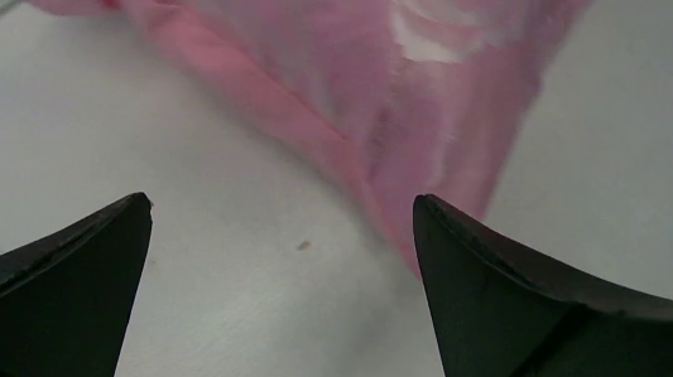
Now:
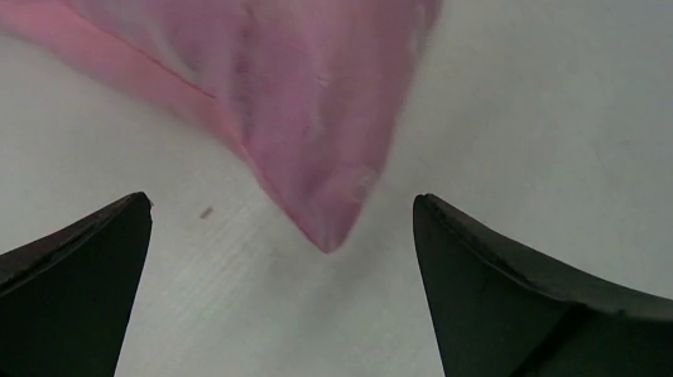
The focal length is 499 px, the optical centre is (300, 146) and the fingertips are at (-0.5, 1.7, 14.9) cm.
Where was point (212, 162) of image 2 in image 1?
[315, 202]
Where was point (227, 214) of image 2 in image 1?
[322, 250]
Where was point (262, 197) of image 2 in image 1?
[355, 239]
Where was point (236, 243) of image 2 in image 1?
[326, 277]
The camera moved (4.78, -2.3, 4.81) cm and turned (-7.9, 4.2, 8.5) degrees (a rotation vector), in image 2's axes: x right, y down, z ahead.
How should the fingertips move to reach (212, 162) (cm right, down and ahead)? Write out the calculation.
Same point in image 1: (315, 202)
Lens distortion: small
Without the rotation = (315, 202) rotated by (7.9, -4.2, -8.5) degrees = (281, 133)
Parallax in x = 281 - 212 = 69 px
Pixels from centre = 281 - 300 = -19 px
Depth = (focal length · move right - pixels from centre · move ahead) / parallax = (499 · 4.78 - (-19) · 4.81) / 69 = (2385.22 - (-91.39)) / 69 = 2476.61 / 69 = 35.9 cm
Right of the camera = (x - centre x) · depth / focal length = (212 - 300) · 35.9 / 499 = -6.3 cm
Down from the camera = (y - centre y) · depth / focal length = (162 - 146) · 35.9 / 499 = 1.2 cm
Offset = (right, down, depth) - fingertips = (-6.3, 1.2, 35.9) - (-0.5, 1.7, 14.9) = (-5.8, -0.5, 21.0) cm
If I closed now, would that point be between the fingertips? no
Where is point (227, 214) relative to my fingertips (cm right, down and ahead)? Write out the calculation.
Same point in image 1: (322, 250)
Lens distortion: small
Without the rotation = (322, 250) rotated by (7.9, -4.2, -8.5) degrees = (295, 178)
Parallax in x = 295 - 227 = 68 px
Pixels from centre = 295 - 300 = -5 px
Depth = (focal length · move right - pixels from centre · move ahead) / parallax = (499 · 4.78 - (-5) · 4.81) / 68 = (2385.22 - (-24.05)) / 68 = 2409.27 / 68 = 35.4 cm
Right of the camera = (x - centre x) · depth / focal length = (227 - 300) · 35.4 / 499 = -5.2 cm
Down from the camera = (y - centre y) · depth / focal length = (214 - 146) · 35.4 / 499 = 4.8 cm
Offset = (right, down, depth) - fingertips = (-5.2, 4.8, 35.4) - (-0.5, 1.7, 14.9) = (-4.7, 3.1, 20.5) cm
If I closed now, would that point be between the fingertips? no
